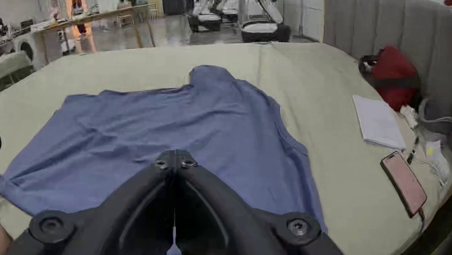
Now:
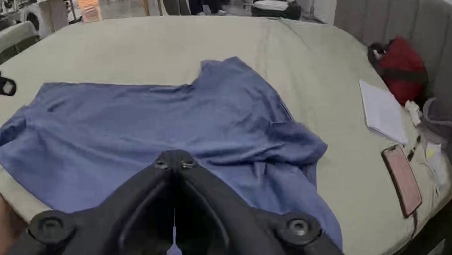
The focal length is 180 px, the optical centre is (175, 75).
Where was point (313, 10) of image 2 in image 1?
[301, 29]
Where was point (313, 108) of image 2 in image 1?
[309, 127]
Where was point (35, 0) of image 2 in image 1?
[28, 30]
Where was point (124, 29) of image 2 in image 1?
[118, 61]
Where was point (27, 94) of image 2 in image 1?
[24, 126]
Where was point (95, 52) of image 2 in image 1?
[91, 84]
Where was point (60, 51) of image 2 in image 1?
[55, 83]
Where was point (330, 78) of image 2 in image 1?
[324, 96]
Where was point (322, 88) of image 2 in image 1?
[317, 106]
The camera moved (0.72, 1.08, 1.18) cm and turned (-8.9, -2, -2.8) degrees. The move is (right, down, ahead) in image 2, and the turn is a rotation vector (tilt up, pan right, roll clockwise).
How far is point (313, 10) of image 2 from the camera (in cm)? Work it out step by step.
Match in image 1: (301, 29)
Lens distortion: too large to triangulate
Depth by eye ≈ 245.0 cm
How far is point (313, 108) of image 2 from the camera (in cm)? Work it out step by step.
Match in image 1: (309, 127)
Lens distortion: too large to triangulate
Depth by eye ≈ 31.4 cm
